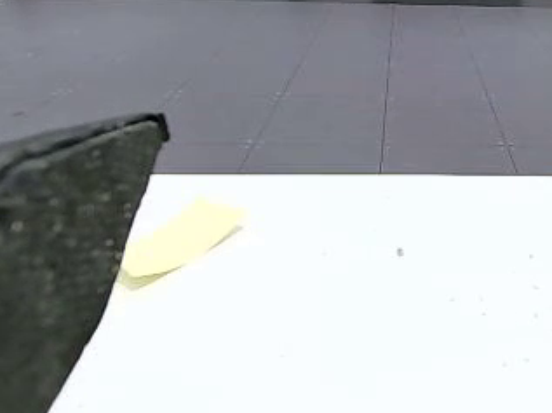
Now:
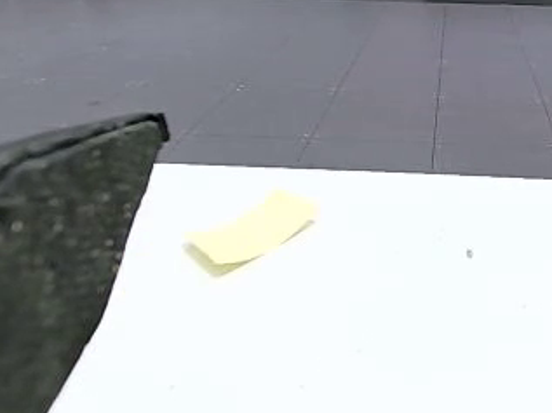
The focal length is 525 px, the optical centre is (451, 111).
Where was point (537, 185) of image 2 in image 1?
[470, 182]
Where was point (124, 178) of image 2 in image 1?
on the gripper
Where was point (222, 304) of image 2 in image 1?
[142, 315]
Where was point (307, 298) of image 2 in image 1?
[233, 305]
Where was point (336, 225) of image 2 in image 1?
[266, 230]
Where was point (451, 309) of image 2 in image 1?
[381, 307]
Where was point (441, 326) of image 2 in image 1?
[370, 324]
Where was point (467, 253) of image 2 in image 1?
[397, 252]
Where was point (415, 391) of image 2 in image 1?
[341, 389]
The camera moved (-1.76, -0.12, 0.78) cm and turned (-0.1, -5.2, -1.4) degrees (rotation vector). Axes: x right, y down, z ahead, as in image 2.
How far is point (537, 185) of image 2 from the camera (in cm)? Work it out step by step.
Same point in image 1: (470, 182)
Lens distortion: small
Corrected for the turn = (470, 182) rotated by (0.1, 5.2, 1.4) degrees = (516, 183)
Shift in x = 516 - 537 = -21 px
Pixels from centre = 516 - 451 = 65 px
Depth = (focal length · move right - pixels from centre · move ahead) / shift = (525 · (-1.76) - 65 · 0.78) / (-21) = (-924 - 50.7) / (-21) = -974.7 / (-21) = 46.4 cm
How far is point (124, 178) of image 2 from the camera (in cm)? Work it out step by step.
Same point in image 1: it moves with the camera, so can't triangulate
Depth ≈ 9.0 cm
